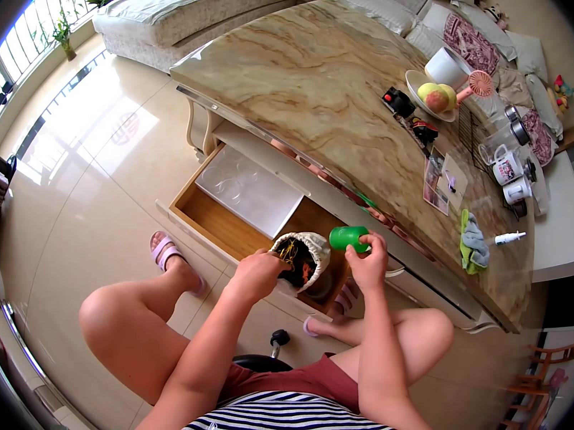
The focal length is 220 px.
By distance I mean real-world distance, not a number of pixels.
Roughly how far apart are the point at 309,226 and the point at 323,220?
44mm

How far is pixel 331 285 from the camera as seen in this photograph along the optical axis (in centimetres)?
56.2

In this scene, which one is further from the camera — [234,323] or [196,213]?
[196,213]

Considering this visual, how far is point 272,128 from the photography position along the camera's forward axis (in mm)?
362

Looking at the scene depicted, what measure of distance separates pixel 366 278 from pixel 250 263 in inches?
8.50

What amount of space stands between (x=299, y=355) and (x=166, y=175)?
2.682 ft

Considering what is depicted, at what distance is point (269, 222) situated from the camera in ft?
1.987

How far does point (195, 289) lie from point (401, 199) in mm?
616

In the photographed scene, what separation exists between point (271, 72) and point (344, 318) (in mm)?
659

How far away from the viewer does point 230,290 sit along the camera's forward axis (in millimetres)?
324

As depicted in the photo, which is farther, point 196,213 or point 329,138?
point 196,213

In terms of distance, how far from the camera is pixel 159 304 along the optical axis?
34.4 centimetres

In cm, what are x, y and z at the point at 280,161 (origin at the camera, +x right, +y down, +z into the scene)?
(-1.6, -13.6, 54.6)

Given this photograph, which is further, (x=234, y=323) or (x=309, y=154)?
(x=309, y=154)

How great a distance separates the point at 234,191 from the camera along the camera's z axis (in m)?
0.580

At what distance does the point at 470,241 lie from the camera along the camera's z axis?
0.333 metres

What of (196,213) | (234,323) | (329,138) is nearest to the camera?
(234,323)

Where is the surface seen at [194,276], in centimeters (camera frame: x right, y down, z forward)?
(-28.4, 18.7, 61.6)

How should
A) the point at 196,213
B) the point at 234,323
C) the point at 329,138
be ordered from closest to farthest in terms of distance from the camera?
the point at 234,323
the point at 329,138
the point at 196,213

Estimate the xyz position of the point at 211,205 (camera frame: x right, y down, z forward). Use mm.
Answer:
(-208, -27, 588)

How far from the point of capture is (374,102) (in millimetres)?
403

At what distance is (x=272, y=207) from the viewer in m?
0.611

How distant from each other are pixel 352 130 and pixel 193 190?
0.426 meters
